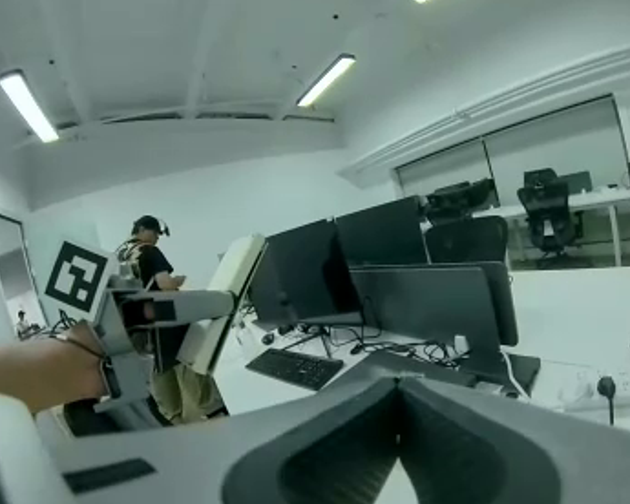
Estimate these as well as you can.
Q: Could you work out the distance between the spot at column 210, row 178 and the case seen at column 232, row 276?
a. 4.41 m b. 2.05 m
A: a. 4.41 m
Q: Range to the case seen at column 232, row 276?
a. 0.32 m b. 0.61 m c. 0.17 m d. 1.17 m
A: a. 0.32 m
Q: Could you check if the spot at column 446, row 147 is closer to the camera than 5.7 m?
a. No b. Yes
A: b. Yes
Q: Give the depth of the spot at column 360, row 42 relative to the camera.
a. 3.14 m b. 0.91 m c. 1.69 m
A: a. 3.14 m
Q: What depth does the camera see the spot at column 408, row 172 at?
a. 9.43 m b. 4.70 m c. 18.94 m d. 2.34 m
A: b. 4.70 m
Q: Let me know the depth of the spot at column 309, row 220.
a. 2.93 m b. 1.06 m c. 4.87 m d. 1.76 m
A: c. 4.87 m
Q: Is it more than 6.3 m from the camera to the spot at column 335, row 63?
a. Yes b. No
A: b. No
